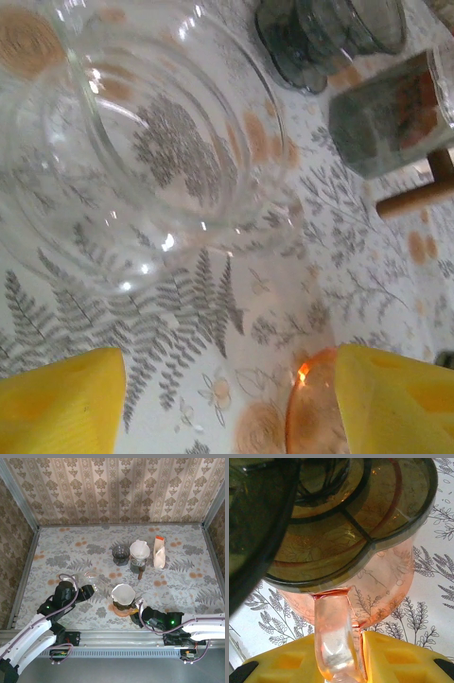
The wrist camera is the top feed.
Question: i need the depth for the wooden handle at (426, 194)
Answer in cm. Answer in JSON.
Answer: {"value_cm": 31}

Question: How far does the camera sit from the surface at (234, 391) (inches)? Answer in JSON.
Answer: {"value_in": 9}

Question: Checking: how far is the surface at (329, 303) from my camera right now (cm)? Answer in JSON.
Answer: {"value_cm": 29}

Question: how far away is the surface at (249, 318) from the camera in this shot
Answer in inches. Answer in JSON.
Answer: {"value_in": 9}

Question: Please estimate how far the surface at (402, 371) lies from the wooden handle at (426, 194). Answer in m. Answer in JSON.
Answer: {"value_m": 0.28}

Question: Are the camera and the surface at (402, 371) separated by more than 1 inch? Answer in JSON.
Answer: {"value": true}

